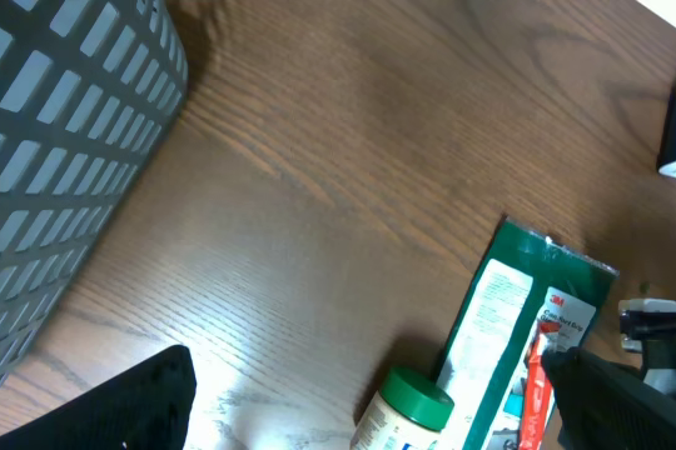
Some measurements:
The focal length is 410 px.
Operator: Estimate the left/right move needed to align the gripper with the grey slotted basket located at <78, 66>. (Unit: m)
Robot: 0.136 m left.
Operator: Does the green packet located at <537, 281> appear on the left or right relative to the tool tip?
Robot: Right.
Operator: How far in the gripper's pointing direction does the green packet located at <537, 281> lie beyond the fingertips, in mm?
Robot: Approximately 273 mm.
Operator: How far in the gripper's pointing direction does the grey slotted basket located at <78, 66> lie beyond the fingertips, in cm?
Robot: Approximately 12.9 cm.
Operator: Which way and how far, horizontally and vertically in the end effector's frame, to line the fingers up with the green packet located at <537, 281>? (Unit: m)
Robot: 0.168 m right, 0.160 m down.
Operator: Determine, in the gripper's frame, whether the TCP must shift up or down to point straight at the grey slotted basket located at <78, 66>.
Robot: Up.
